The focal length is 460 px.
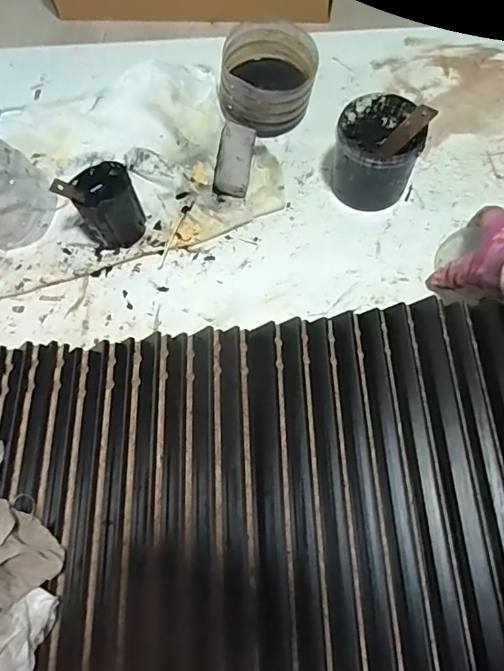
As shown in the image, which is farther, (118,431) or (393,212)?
(393,212)

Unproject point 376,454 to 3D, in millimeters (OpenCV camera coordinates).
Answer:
(92, 88, 345)

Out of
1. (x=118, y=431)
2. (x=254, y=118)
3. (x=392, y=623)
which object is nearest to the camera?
(x=392, y=623)

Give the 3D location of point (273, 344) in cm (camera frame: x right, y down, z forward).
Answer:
(1.8, 0.7, 38.2)

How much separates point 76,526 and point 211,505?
0.10 metres

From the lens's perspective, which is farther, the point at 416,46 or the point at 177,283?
the point at 416,46

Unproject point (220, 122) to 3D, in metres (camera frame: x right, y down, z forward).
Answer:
(-0.033, -0.226, 0.492)

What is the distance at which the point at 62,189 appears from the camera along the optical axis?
414mm

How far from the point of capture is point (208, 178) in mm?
491

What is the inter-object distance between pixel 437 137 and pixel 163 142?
305mm

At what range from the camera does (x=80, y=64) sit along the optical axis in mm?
585

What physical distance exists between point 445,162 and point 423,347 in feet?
0.81

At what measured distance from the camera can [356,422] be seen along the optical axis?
0.35 m

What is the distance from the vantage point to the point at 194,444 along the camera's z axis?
1.162 feet

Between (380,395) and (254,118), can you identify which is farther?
(254,118)

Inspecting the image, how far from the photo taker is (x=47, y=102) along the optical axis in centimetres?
56.6

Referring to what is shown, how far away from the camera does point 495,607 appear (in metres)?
0.30

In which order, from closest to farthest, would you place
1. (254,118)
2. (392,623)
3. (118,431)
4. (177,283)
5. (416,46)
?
(392,623) → (118,431) → (177,283) → (254,118) → (416,46)

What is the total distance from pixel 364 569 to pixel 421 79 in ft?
1.77

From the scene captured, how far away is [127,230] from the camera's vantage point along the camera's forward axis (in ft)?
1.54

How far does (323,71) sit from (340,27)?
0.09 m

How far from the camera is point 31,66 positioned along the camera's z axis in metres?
0.60

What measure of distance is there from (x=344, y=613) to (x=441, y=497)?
10.3cm
